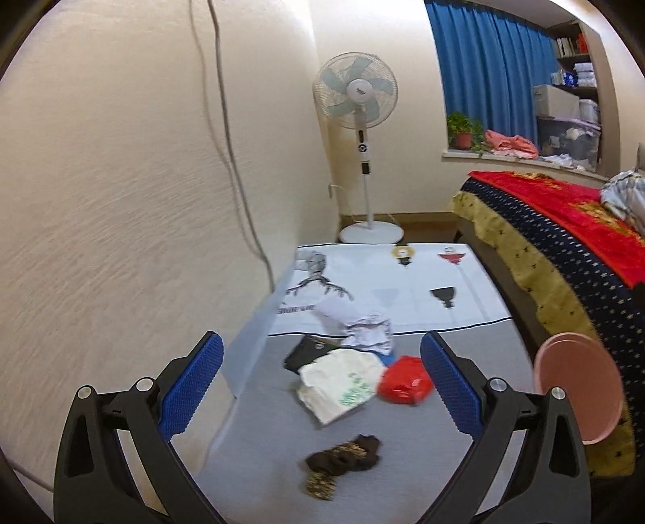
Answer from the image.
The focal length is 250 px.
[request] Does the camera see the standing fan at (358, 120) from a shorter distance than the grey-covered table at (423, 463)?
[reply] No
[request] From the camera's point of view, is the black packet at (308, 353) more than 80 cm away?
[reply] No
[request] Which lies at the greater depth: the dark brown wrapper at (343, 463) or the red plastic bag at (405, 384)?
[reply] red plastic bag
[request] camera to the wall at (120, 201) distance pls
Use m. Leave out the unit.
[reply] 0.17
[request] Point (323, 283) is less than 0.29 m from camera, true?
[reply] No
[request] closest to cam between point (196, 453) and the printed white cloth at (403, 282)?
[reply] point (196, 453)
